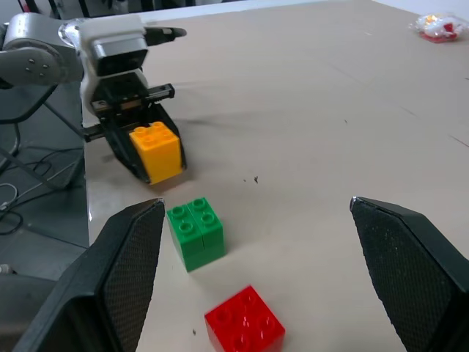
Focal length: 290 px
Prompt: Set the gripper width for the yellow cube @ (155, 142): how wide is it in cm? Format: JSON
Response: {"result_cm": 3.3}

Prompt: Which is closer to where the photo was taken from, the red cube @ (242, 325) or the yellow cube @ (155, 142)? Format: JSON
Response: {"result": "red cube"}

